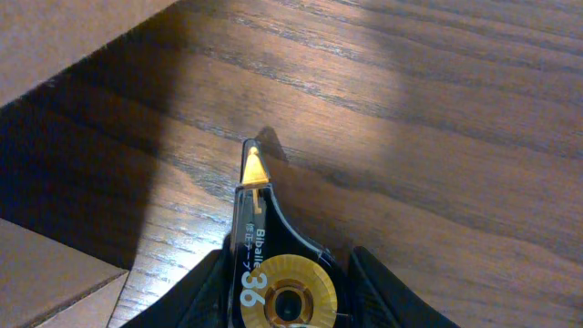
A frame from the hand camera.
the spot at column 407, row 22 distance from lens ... 103mm
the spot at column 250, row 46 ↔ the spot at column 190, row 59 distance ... 22mm
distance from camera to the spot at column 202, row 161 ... 102mm
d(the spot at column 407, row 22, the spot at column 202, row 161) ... 87mm
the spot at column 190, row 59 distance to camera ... 104mm
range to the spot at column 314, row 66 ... 103mm
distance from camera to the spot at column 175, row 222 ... 102mm
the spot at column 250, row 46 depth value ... 104mm
